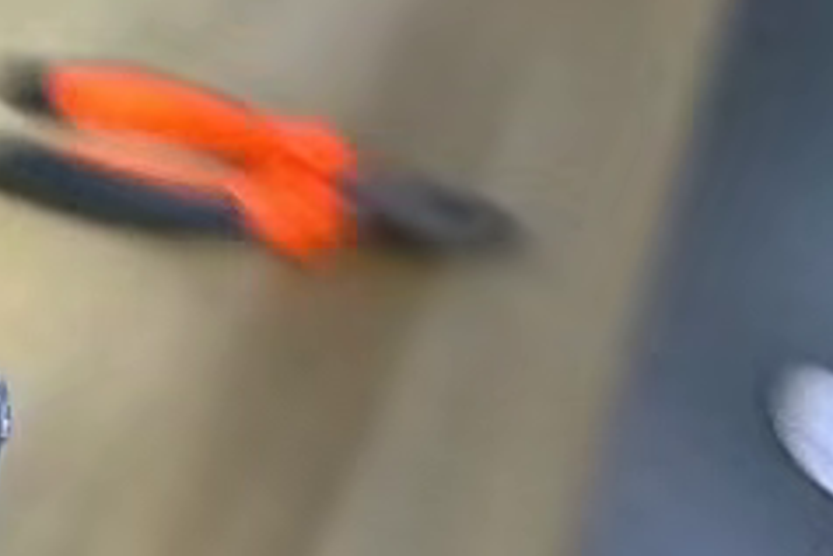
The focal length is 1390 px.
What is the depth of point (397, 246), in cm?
39.8
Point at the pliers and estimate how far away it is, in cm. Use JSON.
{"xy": [183, 159], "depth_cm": 39.9}
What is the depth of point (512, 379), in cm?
37.3
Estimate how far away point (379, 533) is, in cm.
33.3
